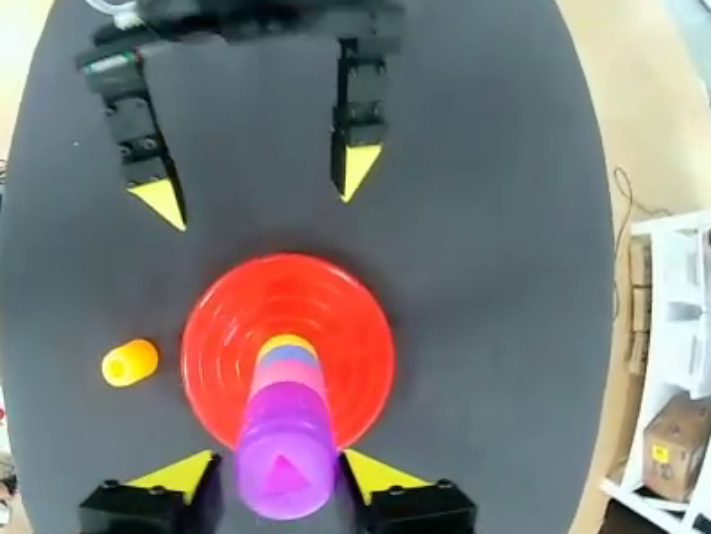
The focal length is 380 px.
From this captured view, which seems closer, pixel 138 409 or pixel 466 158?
pixel 138 409

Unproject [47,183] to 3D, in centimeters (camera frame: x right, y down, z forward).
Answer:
(-28.8, -9.4, 27.1)

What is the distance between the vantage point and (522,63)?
1.190 ft

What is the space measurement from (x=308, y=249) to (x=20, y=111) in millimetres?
358

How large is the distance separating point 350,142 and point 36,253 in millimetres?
308

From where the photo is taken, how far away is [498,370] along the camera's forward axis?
0.33 m

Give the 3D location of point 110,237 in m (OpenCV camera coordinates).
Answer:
(-0.211, -0.033, 0.281)

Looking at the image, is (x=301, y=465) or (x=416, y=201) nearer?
(x=301, y=465)

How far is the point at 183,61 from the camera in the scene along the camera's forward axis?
0.993ft

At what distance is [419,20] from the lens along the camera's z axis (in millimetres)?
345

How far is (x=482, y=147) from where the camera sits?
0.34 m

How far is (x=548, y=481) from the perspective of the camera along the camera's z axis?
33.9 centimetres

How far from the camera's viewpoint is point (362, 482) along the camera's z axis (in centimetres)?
8.7

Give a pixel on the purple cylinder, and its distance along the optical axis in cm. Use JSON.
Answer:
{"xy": [285, 461], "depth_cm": 8.8}

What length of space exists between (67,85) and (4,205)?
143 millimetres

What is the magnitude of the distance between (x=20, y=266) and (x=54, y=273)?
47 millimetres

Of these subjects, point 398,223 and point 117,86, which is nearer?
point 117,86

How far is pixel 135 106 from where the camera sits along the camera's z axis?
0.429 ft
